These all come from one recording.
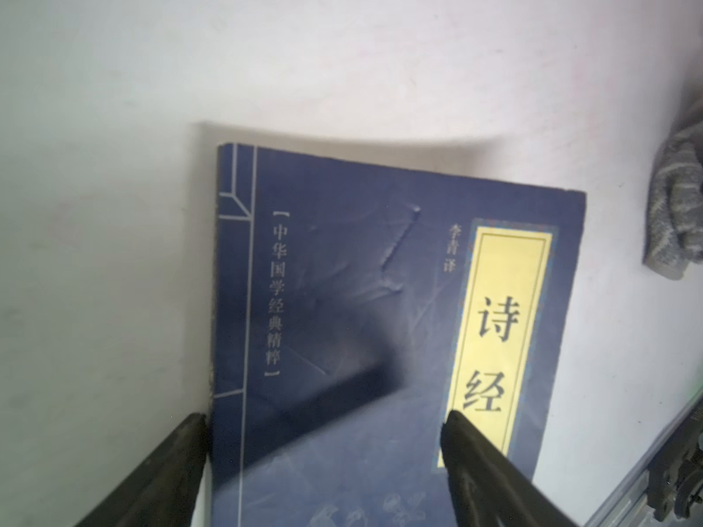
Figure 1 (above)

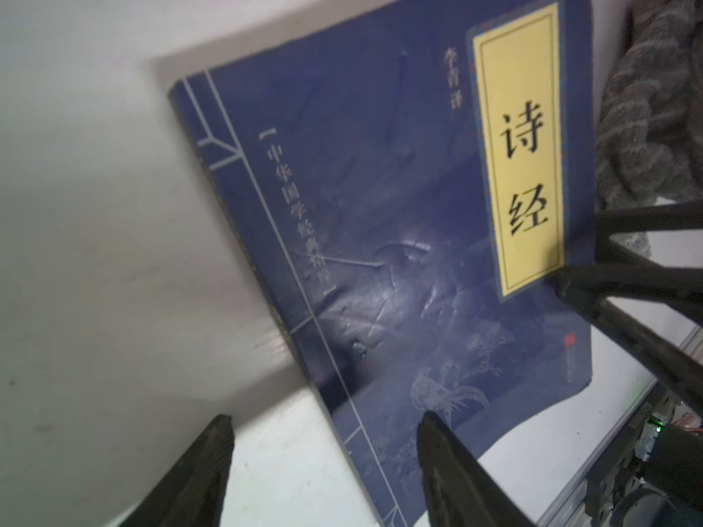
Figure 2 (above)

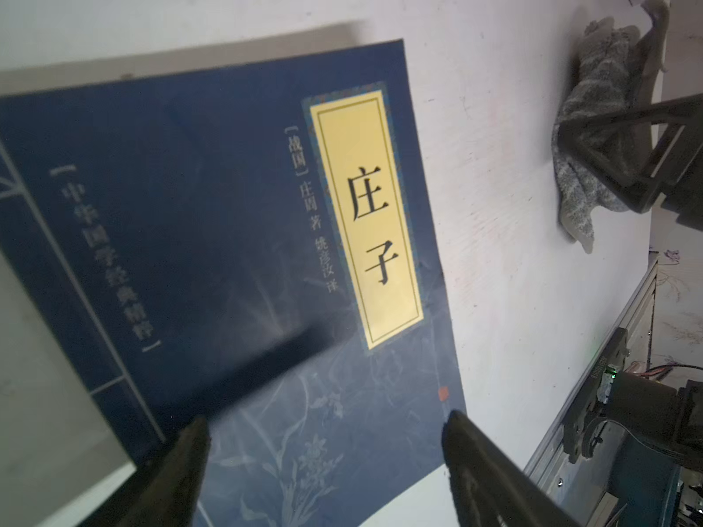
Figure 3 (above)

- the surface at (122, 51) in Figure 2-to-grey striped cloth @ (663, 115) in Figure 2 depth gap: 12.1 centimeters.
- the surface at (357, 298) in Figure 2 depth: 10.2 centimeters.
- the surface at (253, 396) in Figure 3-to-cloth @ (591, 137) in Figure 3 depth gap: 13.7 centimeters.
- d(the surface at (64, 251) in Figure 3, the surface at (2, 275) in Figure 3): 2.1 centimeters.
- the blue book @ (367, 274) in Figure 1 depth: 8.8 centimeters.
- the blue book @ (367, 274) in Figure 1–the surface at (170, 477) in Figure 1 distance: 7.1 centimeters.
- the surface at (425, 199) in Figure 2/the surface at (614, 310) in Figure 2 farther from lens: The surface at (614, 310) in Figure 2.
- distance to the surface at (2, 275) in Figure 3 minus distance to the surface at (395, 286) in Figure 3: -6.0 centimeters.
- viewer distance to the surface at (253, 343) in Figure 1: 8.0 centimeters.
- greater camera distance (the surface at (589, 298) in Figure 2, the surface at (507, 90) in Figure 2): The surface at (589, 298) in Figure 2.
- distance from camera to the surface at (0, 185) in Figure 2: 5.6 centimeters.
